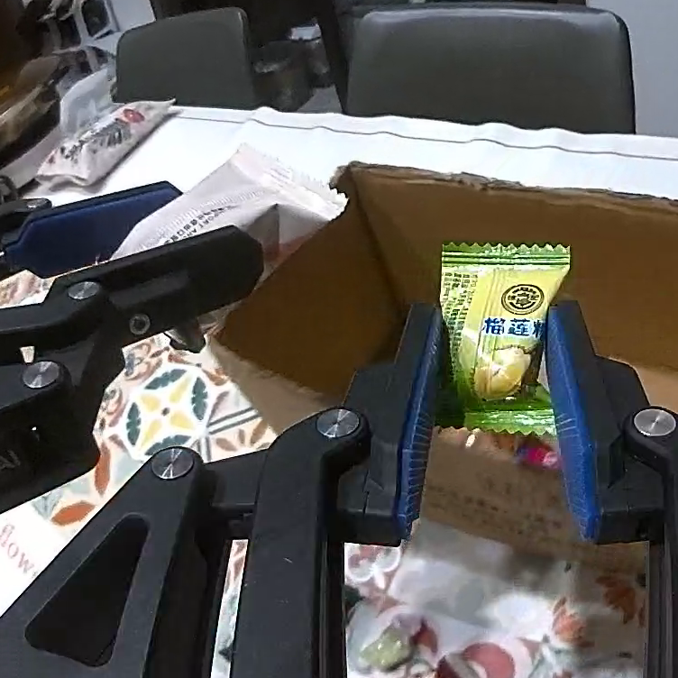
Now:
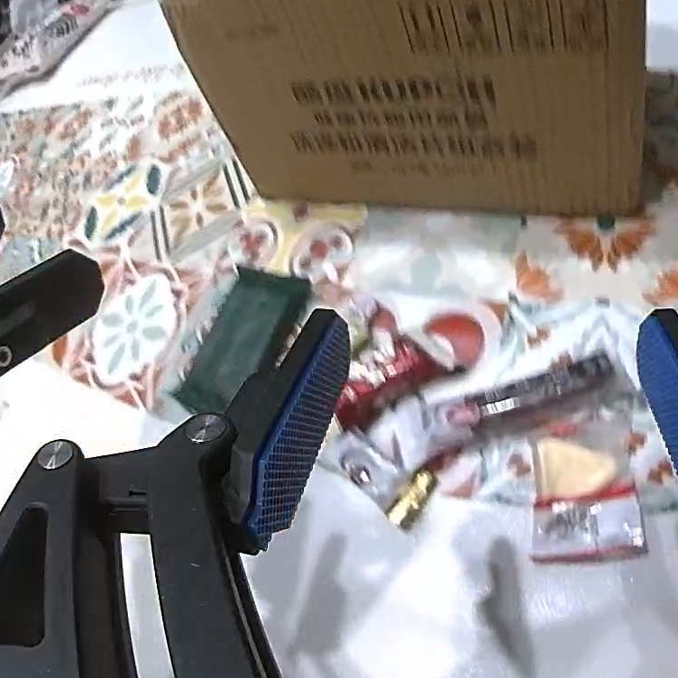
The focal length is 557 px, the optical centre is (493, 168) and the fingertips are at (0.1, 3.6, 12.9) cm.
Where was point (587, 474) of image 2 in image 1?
out of view
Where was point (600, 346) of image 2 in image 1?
out of view
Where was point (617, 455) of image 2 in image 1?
out of view
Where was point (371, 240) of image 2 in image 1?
[421, 552]
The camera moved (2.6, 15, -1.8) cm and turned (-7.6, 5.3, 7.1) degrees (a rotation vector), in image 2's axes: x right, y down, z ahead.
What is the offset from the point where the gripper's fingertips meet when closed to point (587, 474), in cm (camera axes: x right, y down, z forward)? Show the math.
In image 1: out of view, so can't triangulate
Depth ≈ 18.8 cm
Right of the camera ≈ 3.6 cm
Down from the camera ≈ 11.7 cm
From the fingertips = (right, down, depth) - fingertips = (3.6, 11.7, 18.8) - (0.1, 3.6, 12.9) = (3.5, 8.1, 5.9) cm
Would closing now pinch that exact spot? no
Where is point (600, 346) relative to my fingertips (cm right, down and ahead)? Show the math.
In image 1: out of view, so can't triangulate
Depth ≈ 23.7 cm
Right of the camera ≈ 4.8 cm
Down from the camera ≈ 8.0 cm
From the fingertips = (right, down, depth) - fingertips = (4.8, 8.0, 23.7) - (0.1, 3.6, 12.9) = (4.7, 4.4, 10.8) cm
Would closing now pinch that exact spot? no
